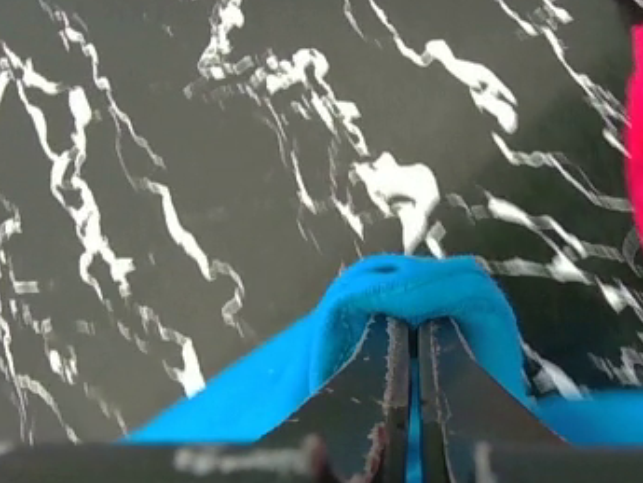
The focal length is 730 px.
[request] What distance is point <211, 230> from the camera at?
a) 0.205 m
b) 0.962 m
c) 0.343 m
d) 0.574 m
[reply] c
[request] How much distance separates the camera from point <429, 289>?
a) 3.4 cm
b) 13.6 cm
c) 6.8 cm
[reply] b
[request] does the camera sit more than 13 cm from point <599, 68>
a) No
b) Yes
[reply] b
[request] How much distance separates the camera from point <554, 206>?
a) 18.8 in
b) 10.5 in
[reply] b
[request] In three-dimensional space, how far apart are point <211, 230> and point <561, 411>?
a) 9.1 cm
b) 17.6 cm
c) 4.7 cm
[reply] b
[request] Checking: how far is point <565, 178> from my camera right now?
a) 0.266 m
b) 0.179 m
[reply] a
